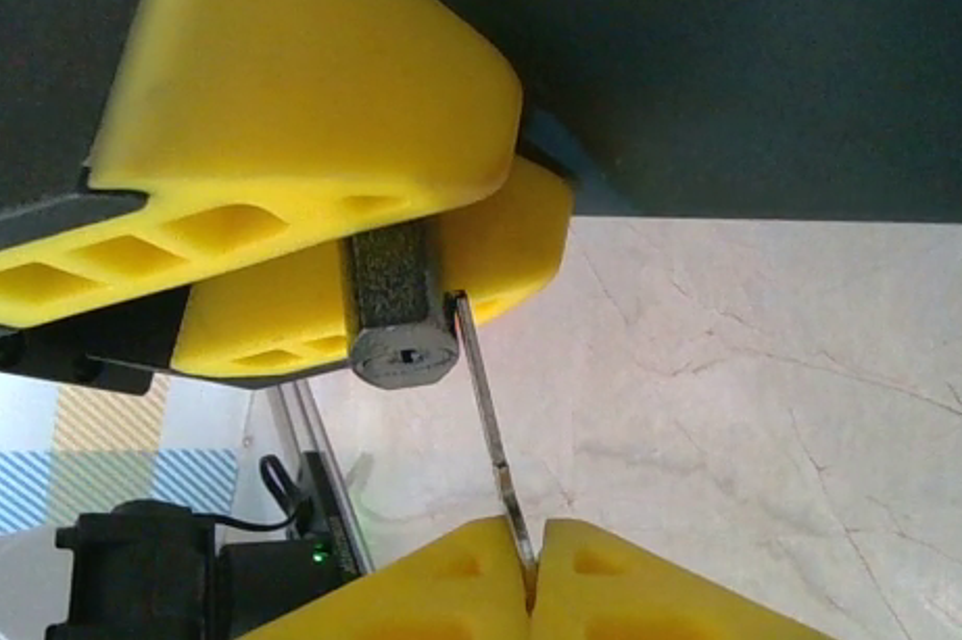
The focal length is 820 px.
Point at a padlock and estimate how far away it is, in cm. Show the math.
Position in the image: (397, 315)
Opposite edges: (354, 310), (451, 300)
Size in pixels = sqrt((451 - 354)^2 + (310 - 300)^2) = 98 px
True size: about 1.1 cm
Distance = focal length * true size / size in pixels = 820 * 1.1 / 98 = 9.2 cm
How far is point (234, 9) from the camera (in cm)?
7.3
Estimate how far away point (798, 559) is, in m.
0.19
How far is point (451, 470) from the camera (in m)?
0.37
